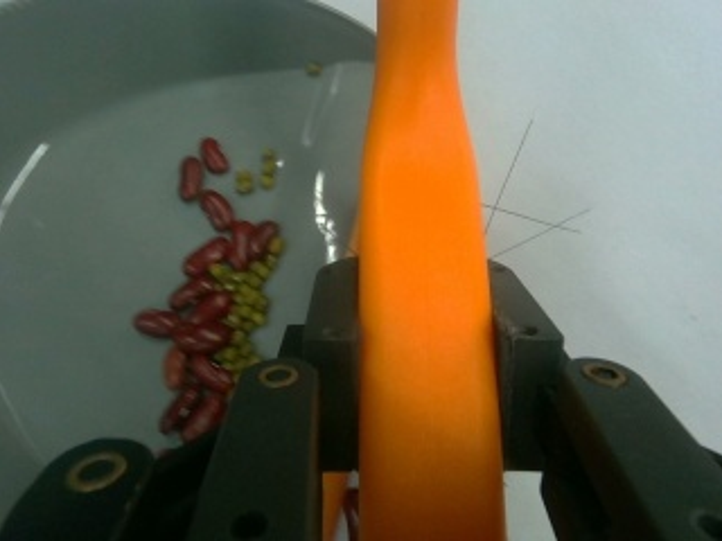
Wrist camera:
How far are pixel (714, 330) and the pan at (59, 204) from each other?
~21.3 cm
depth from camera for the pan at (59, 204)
~16.6 cm
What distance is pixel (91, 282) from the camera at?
~15.7 cm
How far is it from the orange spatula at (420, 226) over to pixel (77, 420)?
~12.0 cm
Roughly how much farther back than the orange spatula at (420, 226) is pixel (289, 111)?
~8.6 cm
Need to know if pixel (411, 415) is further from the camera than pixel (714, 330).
No
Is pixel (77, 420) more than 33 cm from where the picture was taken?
No
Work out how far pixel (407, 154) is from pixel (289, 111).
~9.3 cm
